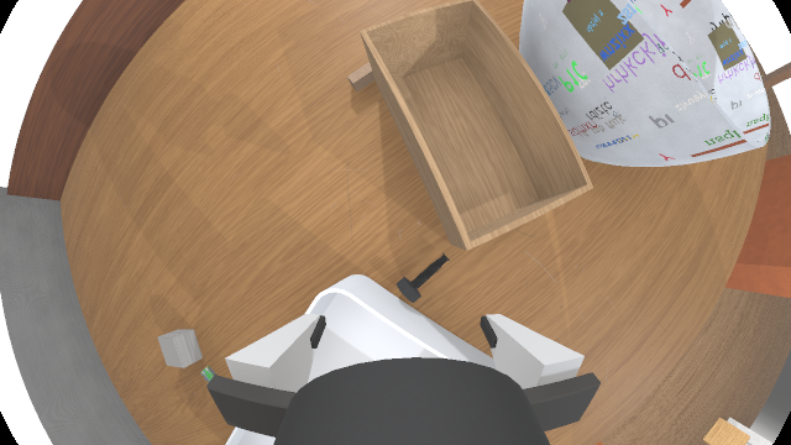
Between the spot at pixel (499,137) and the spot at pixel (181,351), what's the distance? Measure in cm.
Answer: about 36 cm
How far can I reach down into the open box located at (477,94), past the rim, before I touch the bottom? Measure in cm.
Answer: about 7 cm
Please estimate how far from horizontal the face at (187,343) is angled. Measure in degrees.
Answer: about 90°
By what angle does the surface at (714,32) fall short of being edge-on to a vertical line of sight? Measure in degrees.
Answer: about 2°
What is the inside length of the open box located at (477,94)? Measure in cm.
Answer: about 14 cm
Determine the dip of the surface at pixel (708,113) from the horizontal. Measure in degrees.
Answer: about 90°
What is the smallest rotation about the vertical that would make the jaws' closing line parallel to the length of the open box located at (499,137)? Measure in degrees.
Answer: about 66°
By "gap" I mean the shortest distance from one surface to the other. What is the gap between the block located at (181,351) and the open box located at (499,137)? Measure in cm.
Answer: about 28 cm
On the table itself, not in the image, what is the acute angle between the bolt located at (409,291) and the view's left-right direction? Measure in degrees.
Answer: about 42°
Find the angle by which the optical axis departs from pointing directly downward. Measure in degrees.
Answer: about 6°
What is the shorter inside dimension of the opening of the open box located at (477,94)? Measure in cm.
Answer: about 8 cm
